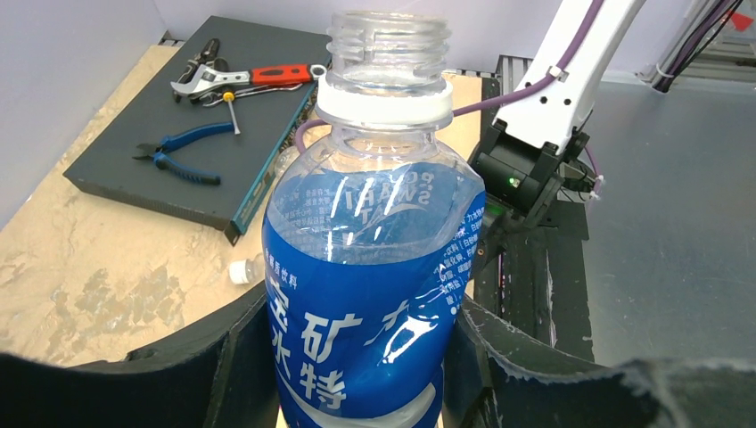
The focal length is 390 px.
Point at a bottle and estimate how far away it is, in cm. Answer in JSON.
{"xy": [373, 211], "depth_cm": 8.2}
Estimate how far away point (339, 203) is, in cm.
8.3
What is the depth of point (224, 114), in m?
0.636
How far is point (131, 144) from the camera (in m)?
0.601
